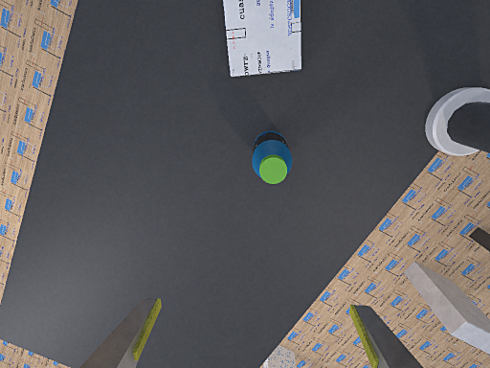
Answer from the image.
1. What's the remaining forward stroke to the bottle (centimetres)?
17.7 cm
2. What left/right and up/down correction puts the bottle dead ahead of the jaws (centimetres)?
right: 1.7 cm / up: 2.3 cm
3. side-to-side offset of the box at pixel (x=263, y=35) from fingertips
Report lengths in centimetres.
right: 0.7 cm
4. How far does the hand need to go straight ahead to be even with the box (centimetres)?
27.2 cm
